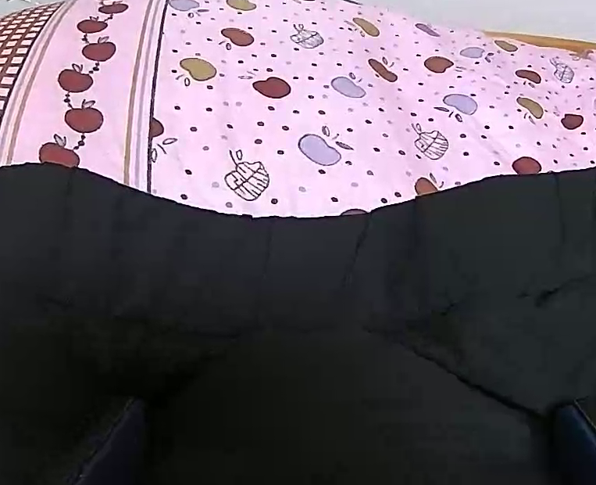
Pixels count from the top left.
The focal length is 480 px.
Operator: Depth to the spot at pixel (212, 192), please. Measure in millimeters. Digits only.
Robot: 189
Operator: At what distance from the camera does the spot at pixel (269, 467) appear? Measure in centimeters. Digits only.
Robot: 9.2
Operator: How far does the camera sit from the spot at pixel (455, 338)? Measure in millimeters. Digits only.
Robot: 114
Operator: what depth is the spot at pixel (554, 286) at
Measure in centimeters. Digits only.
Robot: 11.9
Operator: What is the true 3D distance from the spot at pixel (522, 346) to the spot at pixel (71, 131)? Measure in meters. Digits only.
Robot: 0.193
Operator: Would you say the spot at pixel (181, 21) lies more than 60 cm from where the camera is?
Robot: no
